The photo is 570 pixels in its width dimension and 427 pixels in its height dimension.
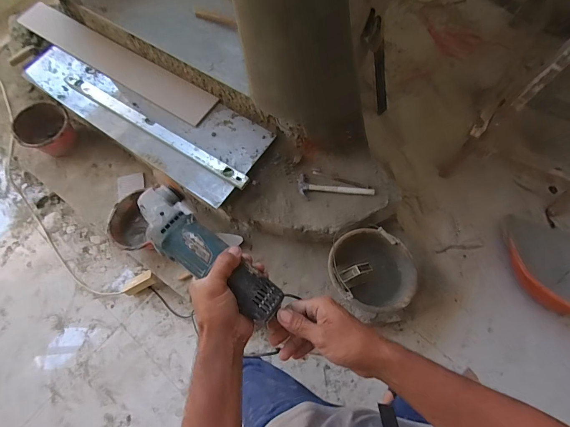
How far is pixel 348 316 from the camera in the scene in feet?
1.313

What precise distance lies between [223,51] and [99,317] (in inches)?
48.91

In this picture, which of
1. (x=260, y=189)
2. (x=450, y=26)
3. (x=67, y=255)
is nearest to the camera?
(x=260, y=189)

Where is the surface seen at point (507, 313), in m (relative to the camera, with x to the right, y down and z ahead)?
(0.905, 0.407, 1.305)

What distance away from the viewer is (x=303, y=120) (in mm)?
1036

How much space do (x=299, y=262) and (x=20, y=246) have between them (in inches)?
53.45

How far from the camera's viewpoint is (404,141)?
1.670 metres

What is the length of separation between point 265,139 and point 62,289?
3.809ft

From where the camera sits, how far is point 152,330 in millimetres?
1384

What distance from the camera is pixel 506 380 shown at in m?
1.235

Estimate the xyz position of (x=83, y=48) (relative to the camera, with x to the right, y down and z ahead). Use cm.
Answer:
(-92.9, -76.2, 147.6)

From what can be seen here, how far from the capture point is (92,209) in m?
1.457

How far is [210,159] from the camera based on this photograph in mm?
1193

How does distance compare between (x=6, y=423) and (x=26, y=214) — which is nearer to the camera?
(x=6, y=423)

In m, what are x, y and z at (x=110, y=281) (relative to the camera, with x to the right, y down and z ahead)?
(-0.804, 0.312, 1.475)

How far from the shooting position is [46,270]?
1504 mm

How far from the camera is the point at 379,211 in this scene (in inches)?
46.90

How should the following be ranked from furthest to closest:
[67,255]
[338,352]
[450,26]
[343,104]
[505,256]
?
[450,26], [67,255], [505,256], [343,104], [338,352]

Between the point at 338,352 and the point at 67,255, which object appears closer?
the point at 338,352

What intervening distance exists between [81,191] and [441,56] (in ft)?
6.528

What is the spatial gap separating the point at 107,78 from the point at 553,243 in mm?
2053

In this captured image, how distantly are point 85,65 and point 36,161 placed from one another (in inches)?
20.11

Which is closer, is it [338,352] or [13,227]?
[338,352]
